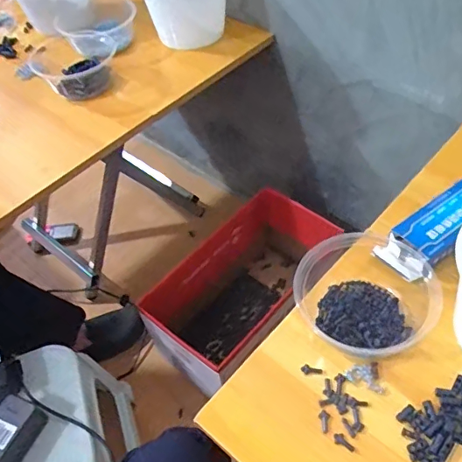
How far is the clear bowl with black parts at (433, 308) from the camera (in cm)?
51.4
